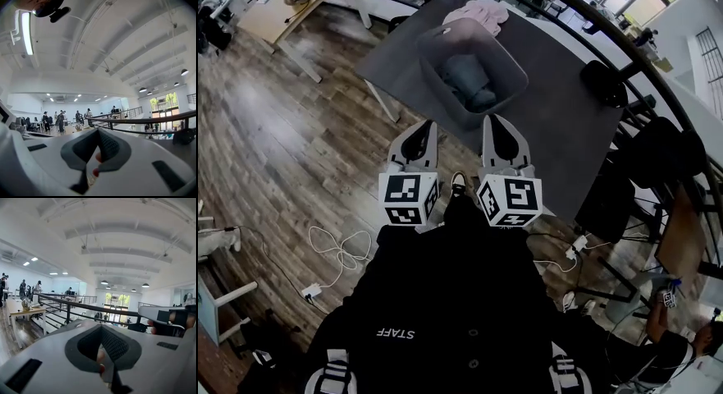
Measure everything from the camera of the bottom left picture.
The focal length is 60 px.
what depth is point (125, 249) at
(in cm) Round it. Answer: 273 cm
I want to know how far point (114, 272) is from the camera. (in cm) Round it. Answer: 528 cm
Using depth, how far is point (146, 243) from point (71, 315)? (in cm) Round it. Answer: 536 cm
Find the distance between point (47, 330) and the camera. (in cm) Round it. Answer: 137 cm
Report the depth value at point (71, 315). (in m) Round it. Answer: 3.51 m
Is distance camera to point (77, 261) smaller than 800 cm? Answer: yep
